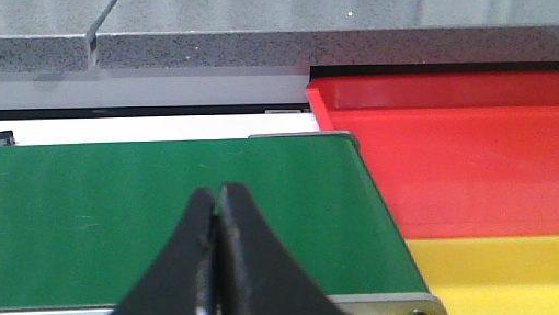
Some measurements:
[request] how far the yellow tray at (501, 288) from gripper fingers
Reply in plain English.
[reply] The gap from the gripper tips to the yellow tray at (501, 288) is around 30.0 centimeters.
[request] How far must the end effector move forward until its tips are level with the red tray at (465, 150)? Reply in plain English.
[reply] The remaining forward travel before the fingers are even with the red tray at (465, 150) is 34.2 centimeters.
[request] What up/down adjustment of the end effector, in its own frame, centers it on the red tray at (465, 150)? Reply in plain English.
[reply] For the arm to point straight at the red tray at (465, 150), its up/down shift in gripper coordinates is 16.1 centimeters down.
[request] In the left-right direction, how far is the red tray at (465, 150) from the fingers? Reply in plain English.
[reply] Measured left/right from the fingertips, the red tray at (465, 150) sits 22.1 centimeters right.
